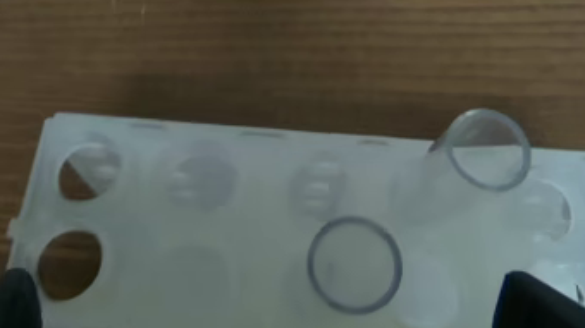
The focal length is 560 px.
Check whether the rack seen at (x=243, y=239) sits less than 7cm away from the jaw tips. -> yep
